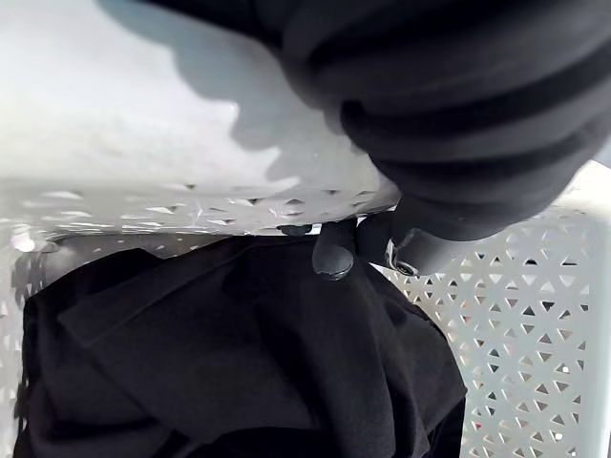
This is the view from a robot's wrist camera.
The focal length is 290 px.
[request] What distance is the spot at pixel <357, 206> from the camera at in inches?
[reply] Approximately 4.2 inches.
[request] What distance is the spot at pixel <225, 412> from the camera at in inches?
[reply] Approximately 5.1 inches.
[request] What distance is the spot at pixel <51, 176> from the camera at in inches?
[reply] Approximately 2.8 inches.
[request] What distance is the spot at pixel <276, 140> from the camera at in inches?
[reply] Approximately 2.6 inches.
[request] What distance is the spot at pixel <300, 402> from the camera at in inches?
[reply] Approximately 5.1 inches.
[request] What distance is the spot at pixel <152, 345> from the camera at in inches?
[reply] Approximately 5.3 inches.
